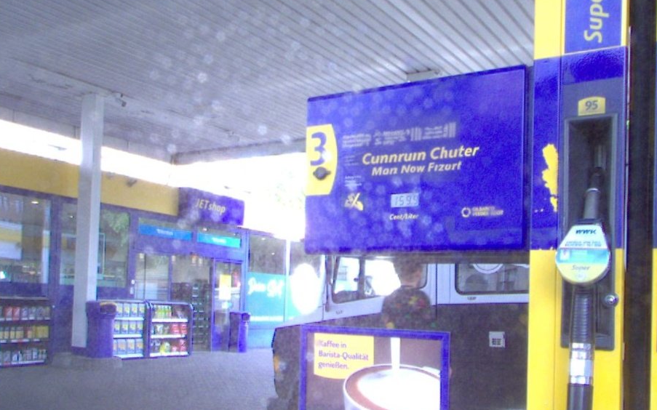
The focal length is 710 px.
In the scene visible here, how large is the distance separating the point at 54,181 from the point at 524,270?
40.6ft

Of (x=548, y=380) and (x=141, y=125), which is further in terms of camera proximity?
(x=141, y=125)

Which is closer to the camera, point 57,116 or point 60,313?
point 60,313

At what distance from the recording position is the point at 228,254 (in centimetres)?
1689

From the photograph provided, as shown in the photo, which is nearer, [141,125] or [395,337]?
[395,337]

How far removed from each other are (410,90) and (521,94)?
8.3 inches

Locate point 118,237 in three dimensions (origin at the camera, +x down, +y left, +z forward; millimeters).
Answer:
(915, 6136, 20567)

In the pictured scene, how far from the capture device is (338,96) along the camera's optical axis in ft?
4.85

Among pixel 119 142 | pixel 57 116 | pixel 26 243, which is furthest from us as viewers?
pixel 26 243

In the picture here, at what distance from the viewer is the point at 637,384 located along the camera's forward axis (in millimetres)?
4778

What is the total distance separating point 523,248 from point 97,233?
11.9 m

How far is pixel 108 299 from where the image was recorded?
1306 centimetres

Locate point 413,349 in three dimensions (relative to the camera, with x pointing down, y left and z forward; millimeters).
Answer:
(937, -565, 4758)

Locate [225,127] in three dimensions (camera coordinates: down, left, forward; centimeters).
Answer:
(-150, 212, 1475)

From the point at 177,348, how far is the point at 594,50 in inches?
553

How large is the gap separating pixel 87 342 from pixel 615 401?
9439mm

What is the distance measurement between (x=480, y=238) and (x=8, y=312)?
37.4 ft

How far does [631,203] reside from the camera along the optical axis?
3.59 feet

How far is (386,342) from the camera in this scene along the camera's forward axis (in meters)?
4.84

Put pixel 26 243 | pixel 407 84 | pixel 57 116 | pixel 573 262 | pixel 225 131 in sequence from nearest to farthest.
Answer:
pixel 573 262 → pixel 407 84 → pixel 57 116 → pixel 225 131 → pixel 26 243

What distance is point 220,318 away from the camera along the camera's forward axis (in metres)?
17.3

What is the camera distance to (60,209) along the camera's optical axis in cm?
1277

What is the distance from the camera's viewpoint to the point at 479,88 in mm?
1538
